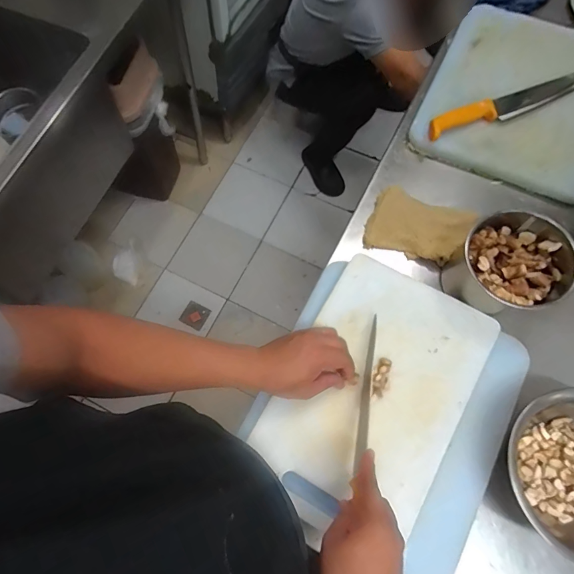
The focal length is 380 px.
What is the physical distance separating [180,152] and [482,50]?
1.288 m

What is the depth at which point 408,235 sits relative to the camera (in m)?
0.700

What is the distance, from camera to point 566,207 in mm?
746

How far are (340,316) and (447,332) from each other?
0.531 ft

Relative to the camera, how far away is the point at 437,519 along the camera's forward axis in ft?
1.728

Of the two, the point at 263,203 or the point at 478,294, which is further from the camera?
the point at 263,203

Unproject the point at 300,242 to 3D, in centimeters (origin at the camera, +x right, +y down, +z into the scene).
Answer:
(5.5, -20.2, 182.4)

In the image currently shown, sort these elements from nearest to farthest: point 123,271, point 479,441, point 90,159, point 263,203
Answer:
point 479,441 < point 90,159 < point 123,271 < point 263,203

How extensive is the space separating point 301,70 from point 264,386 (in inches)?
50.15

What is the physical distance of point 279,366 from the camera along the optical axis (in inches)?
19.63

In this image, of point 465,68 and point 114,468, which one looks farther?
point 465,68

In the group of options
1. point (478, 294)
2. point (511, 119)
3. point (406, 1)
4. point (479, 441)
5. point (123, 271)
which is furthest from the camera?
point (123, 271)

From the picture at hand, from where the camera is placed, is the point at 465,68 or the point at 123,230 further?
the point at 123,230

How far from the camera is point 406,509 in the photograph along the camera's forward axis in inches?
20.12

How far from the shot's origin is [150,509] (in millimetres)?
212

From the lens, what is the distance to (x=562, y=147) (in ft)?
2.535

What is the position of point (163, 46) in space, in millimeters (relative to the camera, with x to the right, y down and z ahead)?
(-418, -793, 1296)

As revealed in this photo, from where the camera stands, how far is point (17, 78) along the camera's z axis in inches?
42.23

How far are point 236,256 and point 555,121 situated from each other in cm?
122.1

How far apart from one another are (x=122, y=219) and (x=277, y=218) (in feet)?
2.271

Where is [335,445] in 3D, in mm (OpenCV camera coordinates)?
(68, 230, 536)

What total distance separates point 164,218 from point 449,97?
1.209 m

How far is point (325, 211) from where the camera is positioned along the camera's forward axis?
1780mm
